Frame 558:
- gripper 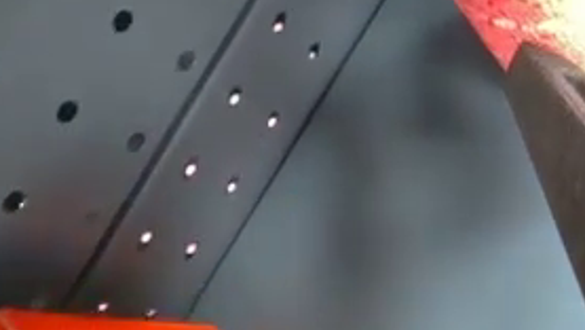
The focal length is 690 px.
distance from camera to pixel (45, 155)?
6.4 inches

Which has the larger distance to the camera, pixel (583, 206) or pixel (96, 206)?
pixel (96, 206)

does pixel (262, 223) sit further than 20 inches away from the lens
no

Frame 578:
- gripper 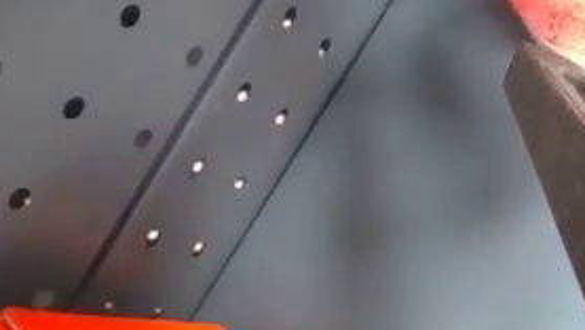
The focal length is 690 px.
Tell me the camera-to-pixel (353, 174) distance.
9.1 inches

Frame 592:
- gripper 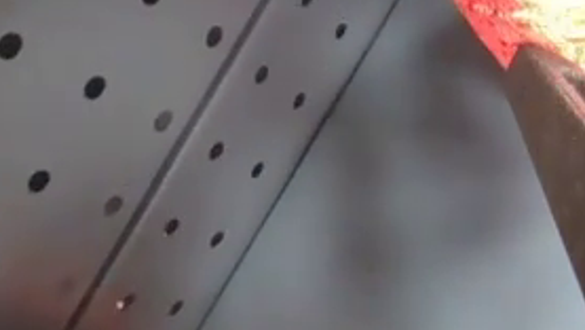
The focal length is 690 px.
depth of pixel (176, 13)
6.6 inches

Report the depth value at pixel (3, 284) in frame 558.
6.7 inches

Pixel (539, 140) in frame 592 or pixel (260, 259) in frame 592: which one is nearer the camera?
pixel (539, 140) in frame 592

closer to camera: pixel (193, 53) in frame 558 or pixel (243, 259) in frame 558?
pixel (193, 53) in frame 558

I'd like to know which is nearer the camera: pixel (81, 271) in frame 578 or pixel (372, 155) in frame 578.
pixel (81, 271) in frame 578

